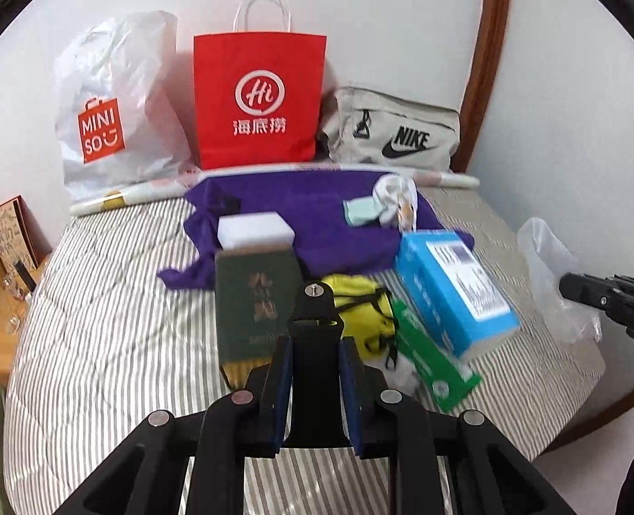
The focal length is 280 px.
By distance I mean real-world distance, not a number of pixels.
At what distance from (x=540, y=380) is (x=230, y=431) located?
1.279ft

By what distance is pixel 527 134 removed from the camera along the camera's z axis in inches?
19.95

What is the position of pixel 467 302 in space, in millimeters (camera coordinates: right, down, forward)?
(154, 44, 249)

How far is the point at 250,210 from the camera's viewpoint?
1.328ft

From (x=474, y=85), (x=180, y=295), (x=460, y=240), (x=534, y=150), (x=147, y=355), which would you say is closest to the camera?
(x=147, y=355)

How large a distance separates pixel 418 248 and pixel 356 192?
0.20 metres

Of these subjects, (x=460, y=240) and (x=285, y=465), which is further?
(x=460, y=240)

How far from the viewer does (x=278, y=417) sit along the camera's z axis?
0.246ft

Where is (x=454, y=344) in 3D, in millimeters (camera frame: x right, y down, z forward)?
(137, 85, 239)

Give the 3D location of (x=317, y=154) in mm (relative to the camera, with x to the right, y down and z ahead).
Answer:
(2, -230, 583)

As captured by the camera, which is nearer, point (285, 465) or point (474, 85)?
point (285, 465)

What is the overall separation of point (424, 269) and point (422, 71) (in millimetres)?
594

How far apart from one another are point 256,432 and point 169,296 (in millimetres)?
260

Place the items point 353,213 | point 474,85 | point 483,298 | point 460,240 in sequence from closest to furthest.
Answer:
1. point 483,298
2. point 460,240
3. point 353,213
4. point 474,85

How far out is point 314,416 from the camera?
10.2cm

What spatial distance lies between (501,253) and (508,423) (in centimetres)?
32.2

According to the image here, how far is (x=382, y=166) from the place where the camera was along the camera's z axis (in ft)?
1.69

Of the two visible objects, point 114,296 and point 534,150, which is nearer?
point 114,296

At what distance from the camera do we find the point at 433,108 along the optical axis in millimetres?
525

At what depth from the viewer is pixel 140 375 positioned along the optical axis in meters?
0.21

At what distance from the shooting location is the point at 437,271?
278mm

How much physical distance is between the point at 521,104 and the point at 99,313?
963 mm

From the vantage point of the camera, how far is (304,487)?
0.532 feet
